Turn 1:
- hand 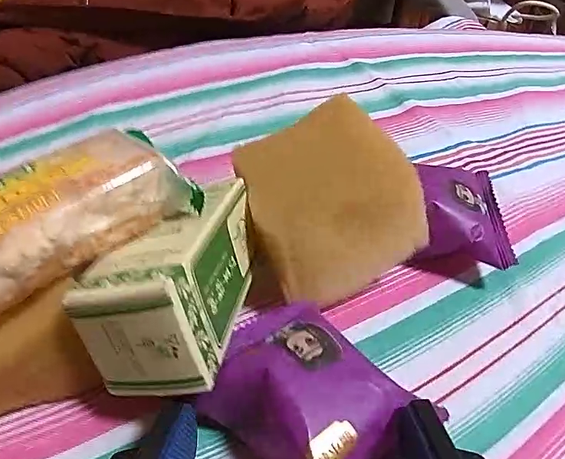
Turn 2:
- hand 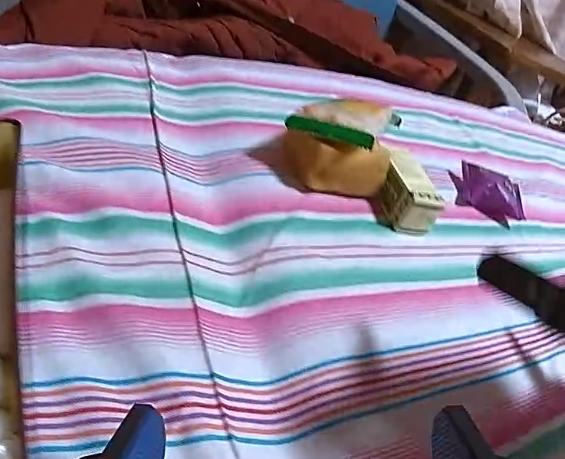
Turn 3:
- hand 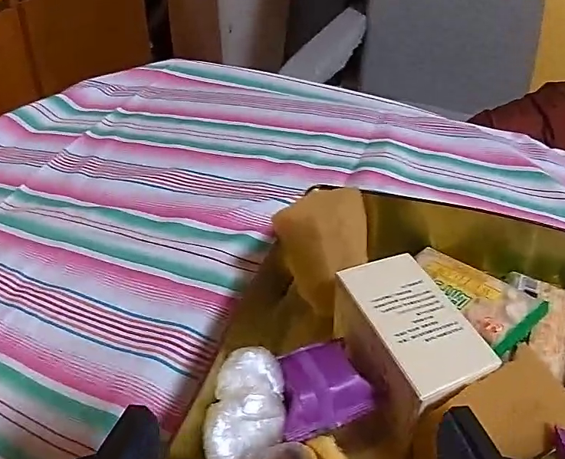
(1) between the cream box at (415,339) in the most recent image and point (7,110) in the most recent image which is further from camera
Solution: Point (7,110) in the most recent image
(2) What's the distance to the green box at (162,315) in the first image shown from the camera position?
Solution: 0.100m
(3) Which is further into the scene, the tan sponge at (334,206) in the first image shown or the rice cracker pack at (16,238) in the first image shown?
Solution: The tan sponge
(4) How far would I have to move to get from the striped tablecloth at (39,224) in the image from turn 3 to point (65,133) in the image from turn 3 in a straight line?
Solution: 0.185m
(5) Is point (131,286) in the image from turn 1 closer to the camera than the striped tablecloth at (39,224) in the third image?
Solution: Yes
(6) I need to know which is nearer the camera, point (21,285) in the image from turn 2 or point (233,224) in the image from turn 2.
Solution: Point (21,285) in the image from turn 2
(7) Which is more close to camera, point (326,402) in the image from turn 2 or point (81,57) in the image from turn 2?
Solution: Point (326,402) in the image from turn 2
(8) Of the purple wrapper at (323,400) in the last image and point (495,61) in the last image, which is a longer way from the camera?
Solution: Point (495,61) in the last image
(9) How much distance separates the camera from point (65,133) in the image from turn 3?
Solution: 0.534m
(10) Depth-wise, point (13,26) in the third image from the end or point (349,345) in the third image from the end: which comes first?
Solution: Point (349,345) in the third image from the end
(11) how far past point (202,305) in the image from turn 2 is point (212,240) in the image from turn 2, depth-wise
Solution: 0.044m
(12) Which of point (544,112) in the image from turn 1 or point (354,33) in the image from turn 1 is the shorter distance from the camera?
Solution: Point (544,112) in the image from turn 1
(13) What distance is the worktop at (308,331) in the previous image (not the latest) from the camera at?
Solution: 0.237m
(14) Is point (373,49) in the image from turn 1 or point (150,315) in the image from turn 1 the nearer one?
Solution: Point (150,315) in the image from turn 1
